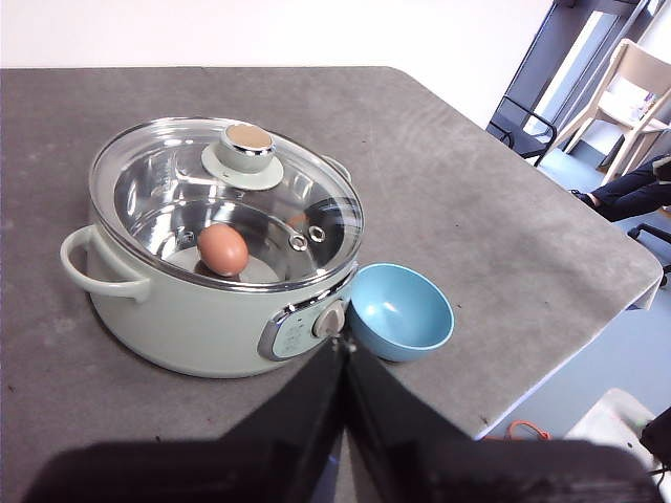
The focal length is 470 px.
If the camera panned left, would the lid's distance from the centre of the view grow? no
As seen from the camera, a string stretched from the gripper to the lid would run in which direction, right or left? left
